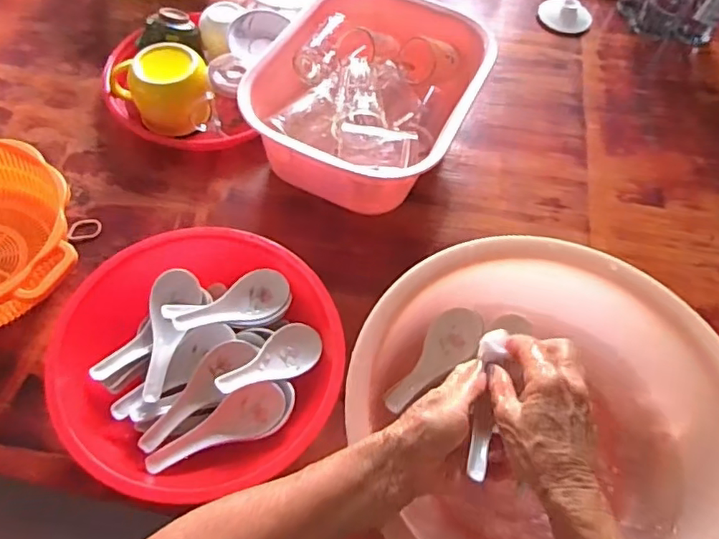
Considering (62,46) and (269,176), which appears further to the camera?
(62,46)

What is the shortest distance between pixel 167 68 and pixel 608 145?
0.568 metres

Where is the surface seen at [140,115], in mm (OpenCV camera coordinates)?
(-277, -195, 698)

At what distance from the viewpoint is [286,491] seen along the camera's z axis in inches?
14.81

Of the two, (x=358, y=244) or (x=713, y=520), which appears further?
(x=358, y=244)

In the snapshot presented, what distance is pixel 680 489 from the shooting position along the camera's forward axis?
1.653 ft

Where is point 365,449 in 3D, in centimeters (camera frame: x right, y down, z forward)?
(0.3, 12.6, 39.9)

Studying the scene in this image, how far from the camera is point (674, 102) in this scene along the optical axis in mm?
823

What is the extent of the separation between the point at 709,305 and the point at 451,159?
333 mm

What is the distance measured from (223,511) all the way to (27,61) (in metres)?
0.698

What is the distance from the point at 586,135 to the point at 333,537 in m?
0.615

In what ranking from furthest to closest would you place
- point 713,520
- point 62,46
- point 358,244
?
point 62,46 > point 358,244 > point 713,520

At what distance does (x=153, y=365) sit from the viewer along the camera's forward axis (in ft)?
1.641

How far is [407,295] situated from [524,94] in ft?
1.476

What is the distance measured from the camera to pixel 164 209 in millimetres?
651

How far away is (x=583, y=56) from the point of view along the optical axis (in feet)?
2.795

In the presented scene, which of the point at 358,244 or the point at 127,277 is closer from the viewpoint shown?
the point at 127,277

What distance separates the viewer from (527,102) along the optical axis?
80.4 centimetres

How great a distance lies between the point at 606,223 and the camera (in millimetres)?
714

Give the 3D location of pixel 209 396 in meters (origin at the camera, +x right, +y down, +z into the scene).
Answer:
(-0.135, 0.114, 0.502)

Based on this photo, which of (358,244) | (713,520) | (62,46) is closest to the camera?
(713,520)

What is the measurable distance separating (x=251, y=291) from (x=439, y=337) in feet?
0.626

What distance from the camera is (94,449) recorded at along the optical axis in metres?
0.463
